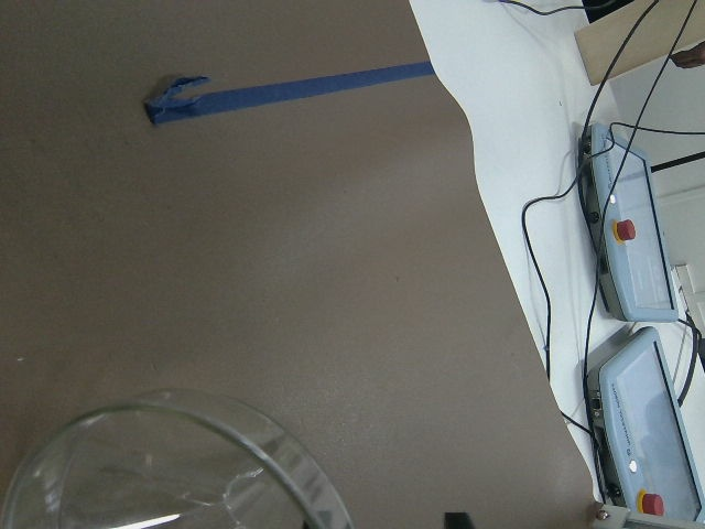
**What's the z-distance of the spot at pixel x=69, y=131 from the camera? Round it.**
8 inches

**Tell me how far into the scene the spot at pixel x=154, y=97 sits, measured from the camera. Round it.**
9 inches

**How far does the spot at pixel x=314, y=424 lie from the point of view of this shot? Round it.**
10 inches

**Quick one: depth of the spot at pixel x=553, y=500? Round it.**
15 inches

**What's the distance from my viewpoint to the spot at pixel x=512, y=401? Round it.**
14 inches

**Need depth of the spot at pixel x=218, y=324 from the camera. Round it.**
9 inches

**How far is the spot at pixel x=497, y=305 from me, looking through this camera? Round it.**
15 inches

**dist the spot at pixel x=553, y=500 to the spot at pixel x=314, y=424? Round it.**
9 inches

